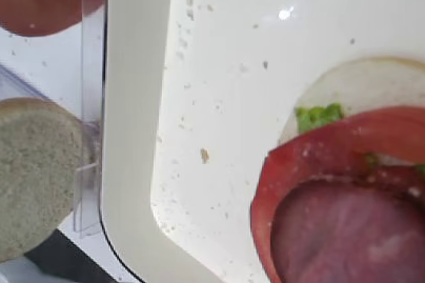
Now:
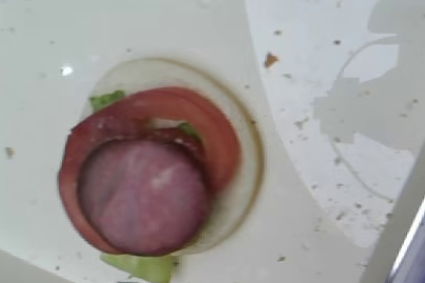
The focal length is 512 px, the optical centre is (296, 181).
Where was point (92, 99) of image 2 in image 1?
[298, 111]
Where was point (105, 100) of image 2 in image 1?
[315, 116]
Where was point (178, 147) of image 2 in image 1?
[413, 206]
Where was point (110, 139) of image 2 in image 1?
[317, 178]
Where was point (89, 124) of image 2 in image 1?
[292, 149]
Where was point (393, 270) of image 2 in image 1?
out of view
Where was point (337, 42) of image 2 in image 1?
out of view
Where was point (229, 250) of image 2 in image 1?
out of view
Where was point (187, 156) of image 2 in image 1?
out of view
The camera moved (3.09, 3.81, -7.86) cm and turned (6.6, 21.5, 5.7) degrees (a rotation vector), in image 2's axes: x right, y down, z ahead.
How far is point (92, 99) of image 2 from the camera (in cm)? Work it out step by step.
Same point in image 1: (298, 111)
Lens distortion: small
Corrected for the turn = (298, 111) rotated by (-6.6, -21.5, -5.7) degrees = (93, 178)
Disparity in y = 178 − 99 = 79 px
Pixels from centre = 178 − 181 = -3 px
Depth = (focal length × move down − pixels from centre × move ahead) / disparity = (512 × 3.81 − (-3) × (-7.86)) / 79 = (1950.72 − 23.58) / 79 = 1927.14 / 79 = 24.4 cm
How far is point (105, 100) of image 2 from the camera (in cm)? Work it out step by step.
Same point in image 1: (315, 116)
Lens distortion: small
Corrected for the turn = (315, 116) rotated by (-6.6, -21.5, -5.7) degrees = (113, 182)
Disparity in y = 182 − 100 = 82 px
Pixels from centre = 182 − 181 = 1 px
Depth = (focal length × move down − pixels from centre × move ahead) / disparity = (512 × 3.81 − 1 × (-7.86)) / 82 = (1950.72 − (-7.86)) / 82 = 1958.58 / 82 = 23.9 cm
